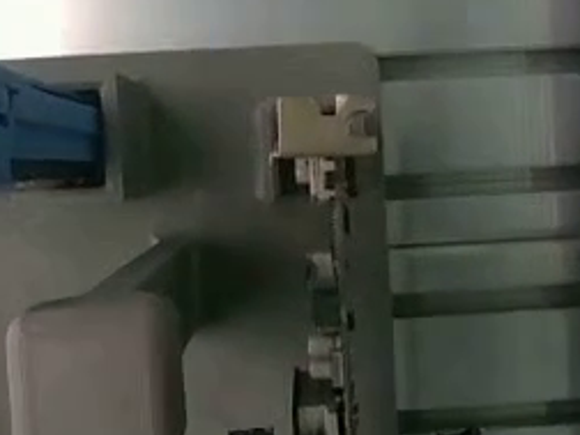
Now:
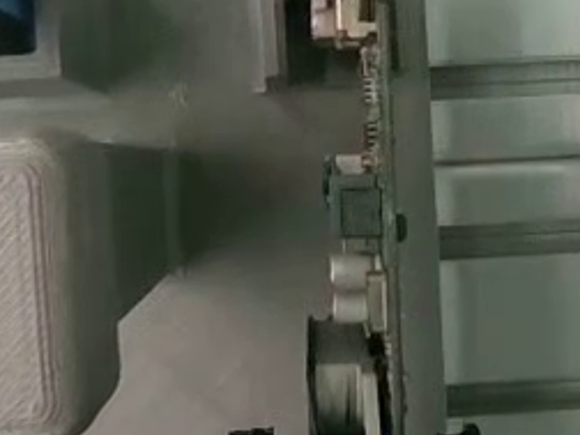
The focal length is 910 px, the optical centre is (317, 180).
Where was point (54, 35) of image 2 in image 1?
[118, 173]
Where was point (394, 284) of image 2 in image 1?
[347, 358]
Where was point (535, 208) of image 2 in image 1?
[465, 279]
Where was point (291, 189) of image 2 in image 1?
[283, 268]
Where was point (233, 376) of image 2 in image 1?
[241, 405]
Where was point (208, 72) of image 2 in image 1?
[222, 182]
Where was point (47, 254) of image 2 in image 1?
[156, 371]
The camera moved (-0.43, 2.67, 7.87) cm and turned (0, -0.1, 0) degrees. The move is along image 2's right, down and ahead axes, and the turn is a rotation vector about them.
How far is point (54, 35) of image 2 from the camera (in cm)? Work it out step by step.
Match in image 1: (118, 173)
Lens distortion: small
With the camera's turn undone = (118, 173) rotated by (0, 0.1, 0) degrees = (120, 173)
Parallax in y = 173 - 35 = 138 px
Pixels from centre = 173 - 180 = -7 px
Depth = (focal length * move down - pixels from centre * move ahead) / parallax = (910 * 2.67 - (-7) * 7.87) / 138 = (2429.7 - (-55.09)) / 138 = 2484.79 / 138 = 18.0 cm
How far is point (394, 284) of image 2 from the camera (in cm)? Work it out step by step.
Match in image 1: (347, 358)
Lens distortion: small
With the camera's turn undone = (347, 358) rotated by (0, 0.1, 0) degrees = (349, 358)
Parallax in y = 358 - 284 = 74 px
Pixels from centre = 358 - 180 = 178 px
Depth = (focal length * move down - pixels from centre * move ahead) / parallax = (910 * 2.67 - 178 * 7.87) / 74 = (2429.7 - 1400.86) / 74 = 1028.84 / 74 = 13.9 cm
